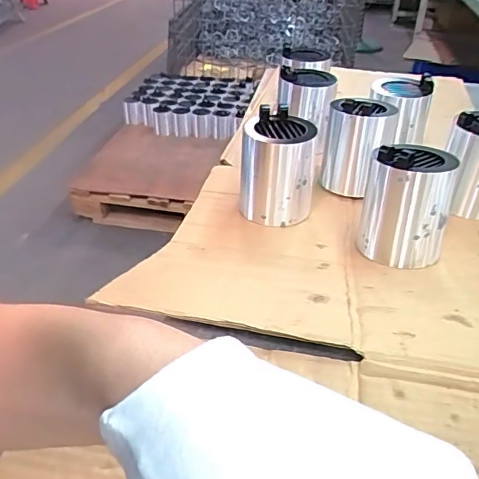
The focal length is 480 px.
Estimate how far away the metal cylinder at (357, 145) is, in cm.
64.2
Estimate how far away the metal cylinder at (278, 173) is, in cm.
58.5
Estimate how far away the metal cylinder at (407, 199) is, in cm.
51.2
